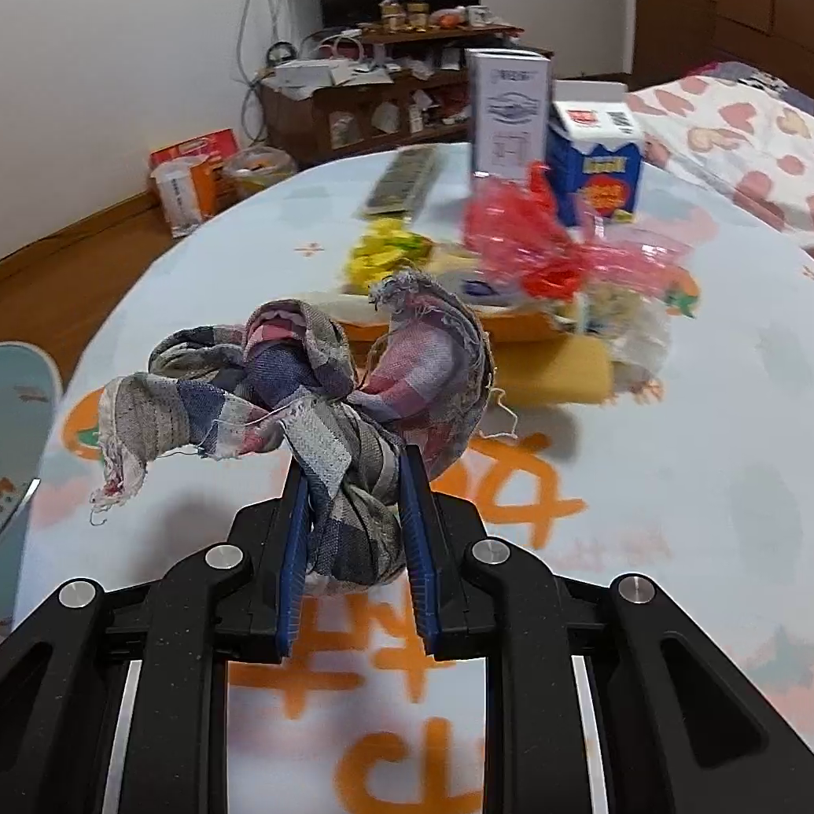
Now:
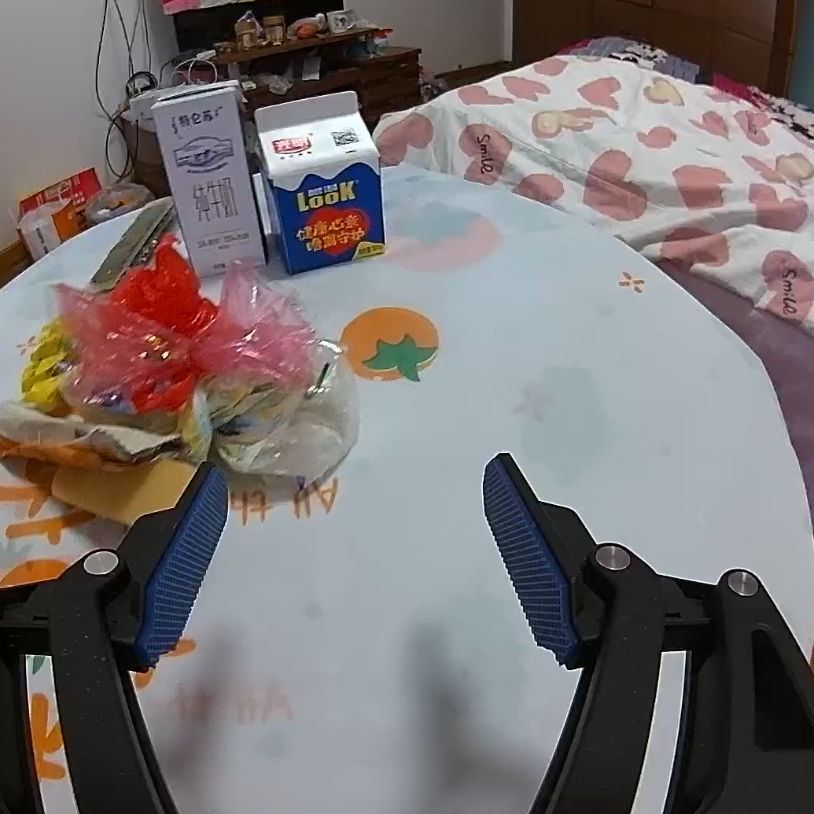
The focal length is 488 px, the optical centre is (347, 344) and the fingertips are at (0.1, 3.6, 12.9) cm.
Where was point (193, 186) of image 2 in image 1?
[496, 133]
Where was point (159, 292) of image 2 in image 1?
[531, 205]
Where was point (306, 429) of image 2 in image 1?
[644, 336]
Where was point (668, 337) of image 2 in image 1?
out of view
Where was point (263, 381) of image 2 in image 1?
[619, 291]
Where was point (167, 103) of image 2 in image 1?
[487, 56]
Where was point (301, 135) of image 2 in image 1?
[589, 110]
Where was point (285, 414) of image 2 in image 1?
[632, 321]
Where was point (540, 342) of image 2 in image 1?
[762, 305]
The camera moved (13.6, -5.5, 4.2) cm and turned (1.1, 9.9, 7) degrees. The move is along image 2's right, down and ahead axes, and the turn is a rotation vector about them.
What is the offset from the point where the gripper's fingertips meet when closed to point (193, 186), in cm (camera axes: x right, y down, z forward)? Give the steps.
Same point in image 1: (496, 133)
Lens distortion: too large to triangulate
Depth by eye ≈ 30.0 cm
Right of the camera ≈ -10.2 cm
Down from the camera ≈ -10.5 cm
Offset = (right, down, depth) - fingertips = (-10.2, -10.5, 30.0) - (0.1, 3.6, 12.9) = (-10.3, -14.1, 17.1) cm
Between the fingers? no
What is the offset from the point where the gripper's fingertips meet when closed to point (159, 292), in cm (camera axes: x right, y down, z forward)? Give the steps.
Same point in image 1: (531, 205)
Lens distortion: too large to triangulate
Depth by eye ≈ 21.0 cm
Right of the camera ≈ -8.6 cm
Down from the camera ≈ -2.4 cm
Offset = (right, down, depth) - fingertips = (-8.6, -2.4, 21.0) - (0.1, 3.6, 12.9) = (-8.7, -6.0, 8.1) cm
Between the fingers? no
